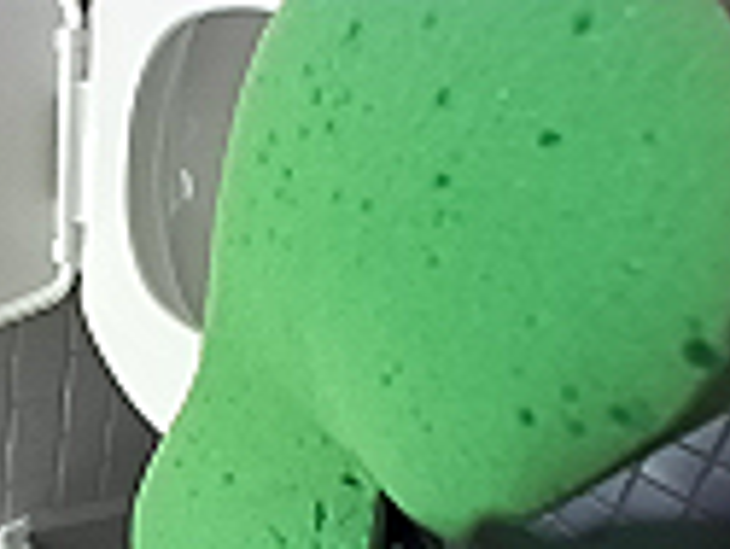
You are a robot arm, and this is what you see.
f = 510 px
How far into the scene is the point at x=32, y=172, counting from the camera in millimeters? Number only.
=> 422
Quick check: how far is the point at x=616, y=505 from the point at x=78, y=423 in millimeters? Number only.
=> 816
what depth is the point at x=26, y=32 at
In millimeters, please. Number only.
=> 403
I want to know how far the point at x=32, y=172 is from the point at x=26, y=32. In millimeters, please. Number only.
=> 114
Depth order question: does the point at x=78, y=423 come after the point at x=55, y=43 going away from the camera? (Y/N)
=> Y.
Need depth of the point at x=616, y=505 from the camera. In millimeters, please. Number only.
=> 574
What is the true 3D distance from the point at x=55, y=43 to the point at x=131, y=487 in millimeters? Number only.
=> 862
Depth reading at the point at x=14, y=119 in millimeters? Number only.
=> 412
